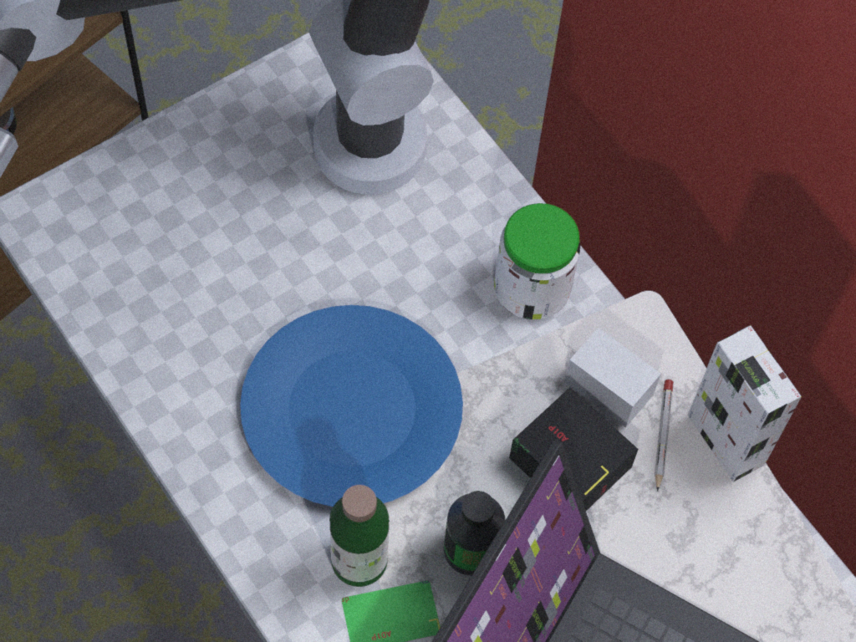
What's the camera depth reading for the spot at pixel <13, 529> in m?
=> around 2.65 m
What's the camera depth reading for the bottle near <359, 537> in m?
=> around 1.56 m
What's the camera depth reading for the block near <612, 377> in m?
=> around 1.72 m
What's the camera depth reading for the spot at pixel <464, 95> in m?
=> around 3.03 m
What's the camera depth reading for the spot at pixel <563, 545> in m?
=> around 1.59 m
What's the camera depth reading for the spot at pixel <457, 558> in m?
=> around 1.64 m
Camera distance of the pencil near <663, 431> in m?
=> around 1.74 m
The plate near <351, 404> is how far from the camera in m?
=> around 1.74 m
